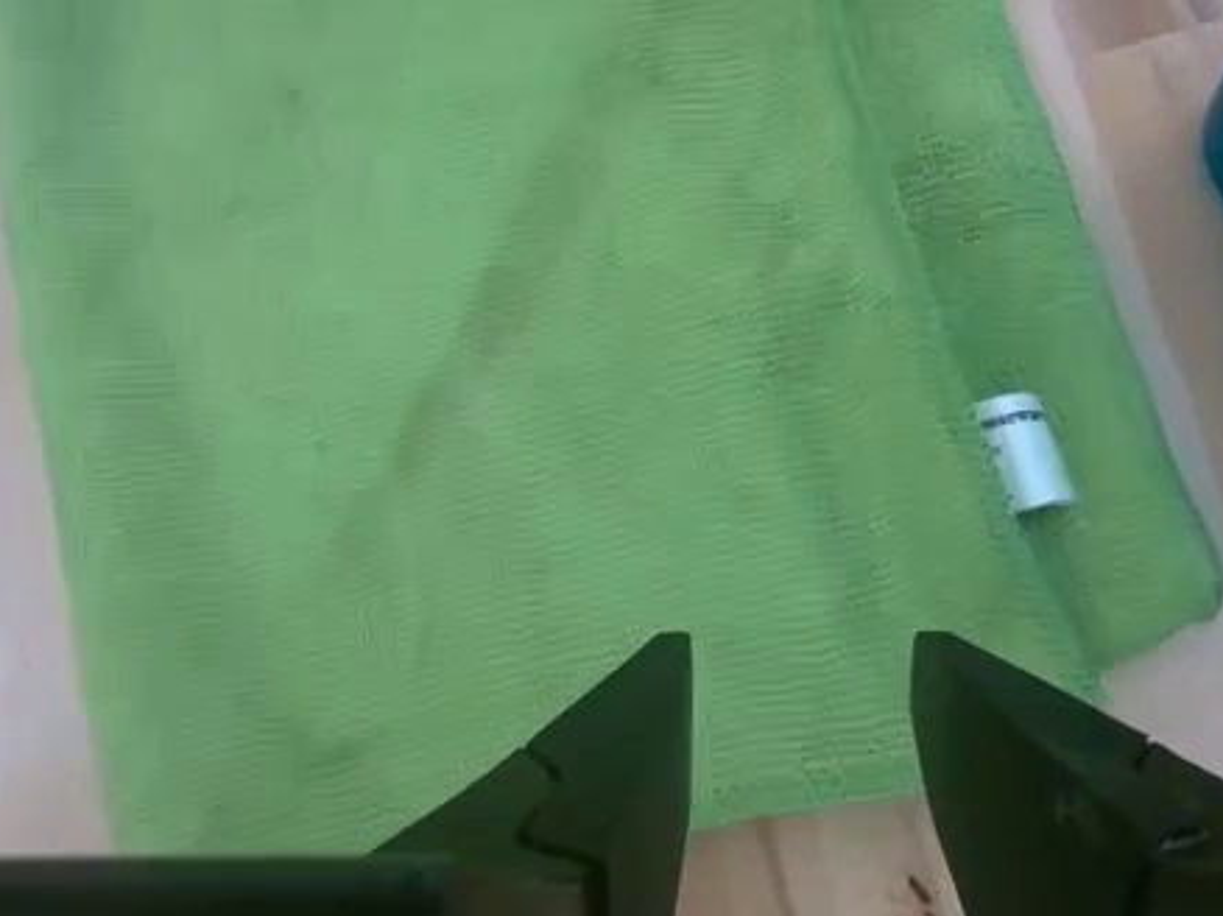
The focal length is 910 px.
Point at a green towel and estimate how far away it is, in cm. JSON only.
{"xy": [534, 291], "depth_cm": 18.4}
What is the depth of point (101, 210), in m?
0.195
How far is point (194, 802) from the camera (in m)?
0.176
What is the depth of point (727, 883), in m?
0.165
